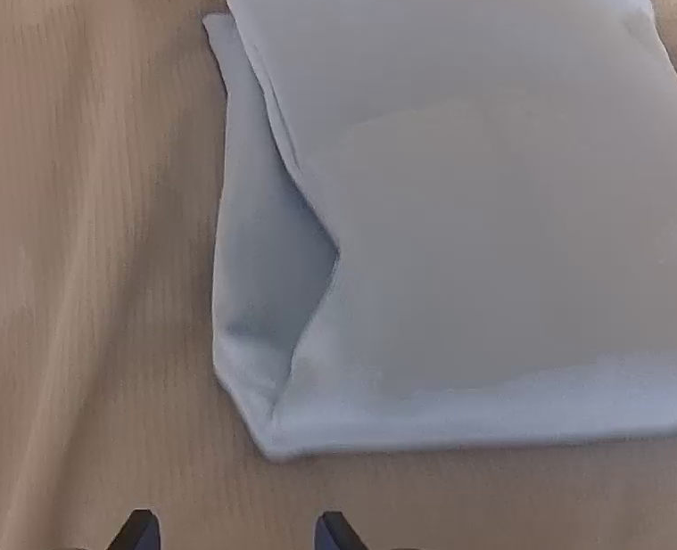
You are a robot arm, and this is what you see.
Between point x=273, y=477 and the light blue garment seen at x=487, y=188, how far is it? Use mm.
128 mm

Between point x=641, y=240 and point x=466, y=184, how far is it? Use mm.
75 mm

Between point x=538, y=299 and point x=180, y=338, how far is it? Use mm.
124 mm

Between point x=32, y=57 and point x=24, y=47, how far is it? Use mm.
6 mm

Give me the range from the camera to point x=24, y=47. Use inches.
9.2 in

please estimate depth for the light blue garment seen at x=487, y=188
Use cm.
24.0 cm

